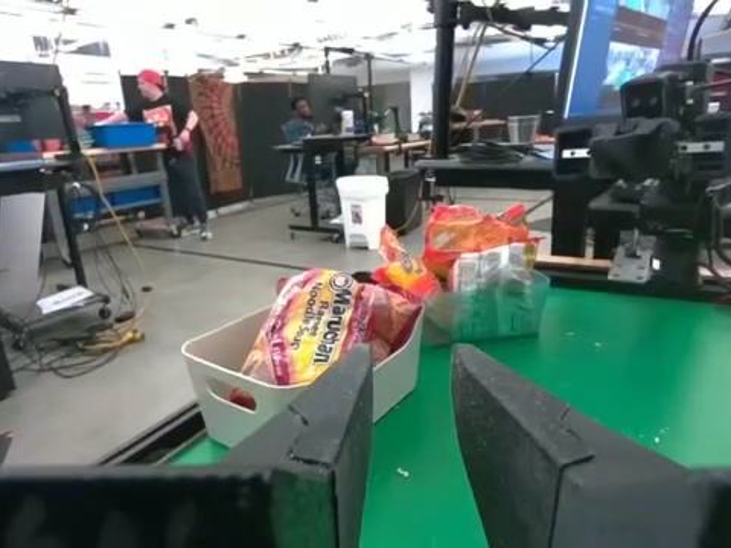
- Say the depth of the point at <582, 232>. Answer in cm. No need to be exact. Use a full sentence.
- From the lens, the point at <582, 232> is about 109 cm away.
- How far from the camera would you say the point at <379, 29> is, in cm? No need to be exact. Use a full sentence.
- Relative to the camera, the point at <379, 29> sits at a depth of 541 cm.
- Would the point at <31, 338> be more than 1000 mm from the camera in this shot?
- yep
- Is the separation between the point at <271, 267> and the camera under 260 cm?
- nope
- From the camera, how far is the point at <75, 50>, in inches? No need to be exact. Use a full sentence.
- The range from the camera to the point at <75, 50> is 193 in.
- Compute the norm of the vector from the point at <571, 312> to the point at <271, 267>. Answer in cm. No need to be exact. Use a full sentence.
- The segment joining the point at <571, 312> and the point at <271, 267> has a length of 341 cm.
